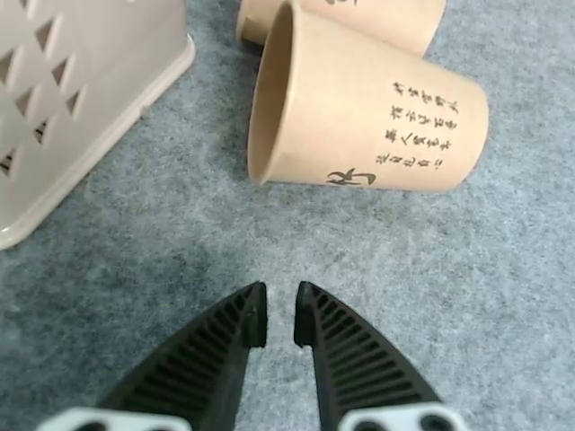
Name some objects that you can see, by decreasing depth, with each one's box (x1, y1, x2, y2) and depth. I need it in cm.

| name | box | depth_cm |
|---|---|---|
| beige paper cup | [236, 0, 446, 57] | 18.9 |
| white plastic basket | [0, 0, 195, 250] | 14.2 |
| beige paper cup | [248, 3, 489, 190] | 13.9 |

